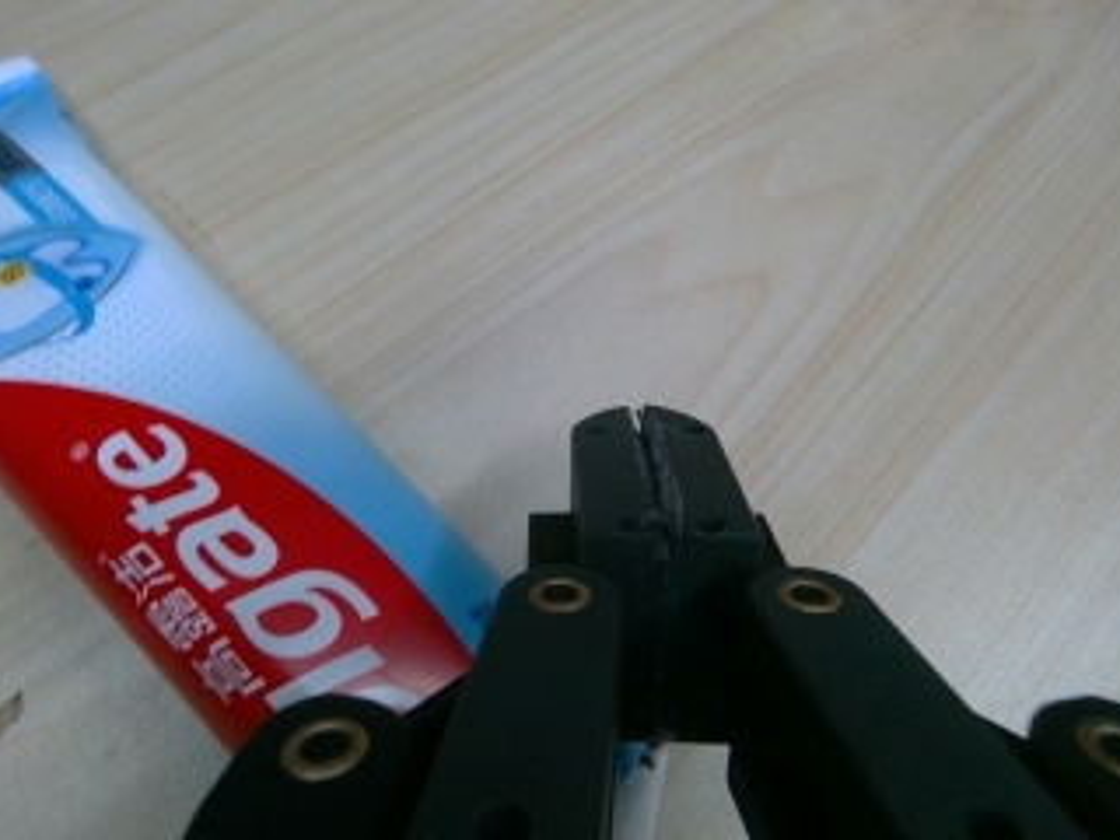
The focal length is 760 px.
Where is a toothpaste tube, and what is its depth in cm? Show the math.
Position in the image: (264, 551)
Endpoints: (23, 507), (238, 312)
Size in pixels = √((238 − 23)² + (507 − 312)²) = 290 px
Real size ≈ 4.2 cm
Distance from the camera = focal length × real size ÷ size in pixels = 760 × 4.2 ÷ 290 = 11.0 cm
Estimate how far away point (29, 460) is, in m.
0.11
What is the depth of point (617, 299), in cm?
15.5
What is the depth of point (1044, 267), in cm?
16.9
